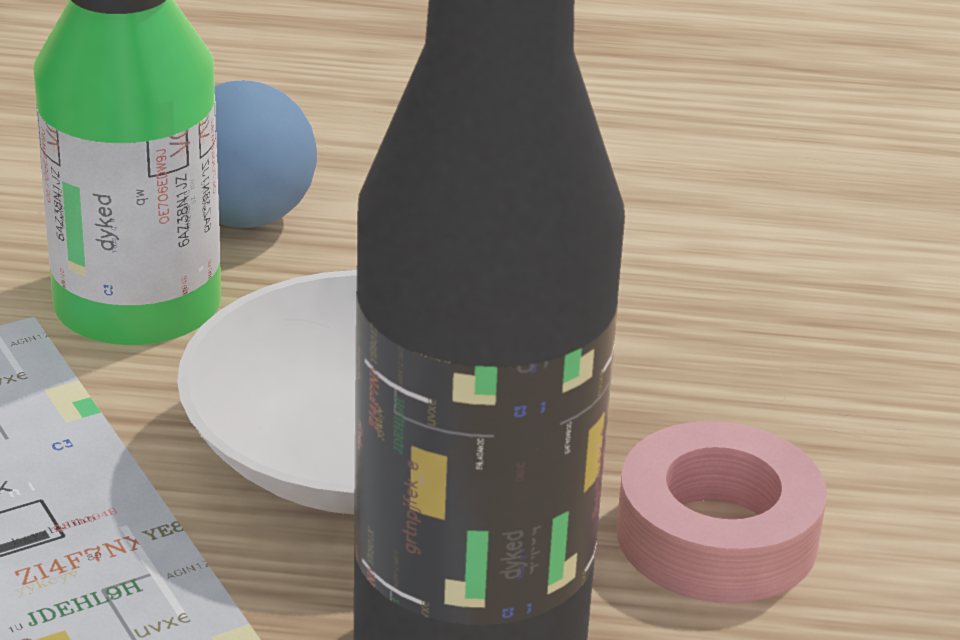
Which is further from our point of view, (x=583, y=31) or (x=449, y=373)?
(x=583, y=31)

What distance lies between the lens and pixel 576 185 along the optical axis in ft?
1.538

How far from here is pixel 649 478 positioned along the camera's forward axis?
1.984 feet

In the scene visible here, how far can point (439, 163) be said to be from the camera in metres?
0.464

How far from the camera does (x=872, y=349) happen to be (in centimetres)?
69.5

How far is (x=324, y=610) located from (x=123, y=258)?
141 millimetres

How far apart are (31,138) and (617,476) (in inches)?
10.73

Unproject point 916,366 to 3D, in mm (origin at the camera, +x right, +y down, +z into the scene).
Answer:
(137, 15, 688)

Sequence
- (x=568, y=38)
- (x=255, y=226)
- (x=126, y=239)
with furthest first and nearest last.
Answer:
1. (x=255, y=226)
2. (x=126, y=239)
3. (x=568, y=38)

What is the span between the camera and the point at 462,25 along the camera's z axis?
1.483 feet

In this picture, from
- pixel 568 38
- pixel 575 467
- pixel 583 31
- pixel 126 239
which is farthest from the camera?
pixel 583 31

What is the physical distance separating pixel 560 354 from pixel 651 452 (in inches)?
5.43

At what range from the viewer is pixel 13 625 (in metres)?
0.573

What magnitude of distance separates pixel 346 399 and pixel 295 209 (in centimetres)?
11.7

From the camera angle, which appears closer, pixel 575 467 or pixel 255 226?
pixel 575 467

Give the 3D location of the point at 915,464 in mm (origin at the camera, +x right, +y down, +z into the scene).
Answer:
(128, 43, 646)

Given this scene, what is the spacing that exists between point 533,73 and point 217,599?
0.197m

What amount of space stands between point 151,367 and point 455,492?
0.649 ft

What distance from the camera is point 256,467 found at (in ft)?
1.926

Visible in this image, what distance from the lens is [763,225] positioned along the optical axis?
75.5 cm

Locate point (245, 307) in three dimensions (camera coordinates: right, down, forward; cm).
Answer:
(-7.0, -0.4, 65.2)

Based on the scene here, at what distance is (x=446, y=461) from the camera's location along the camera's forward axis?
1.625 ft
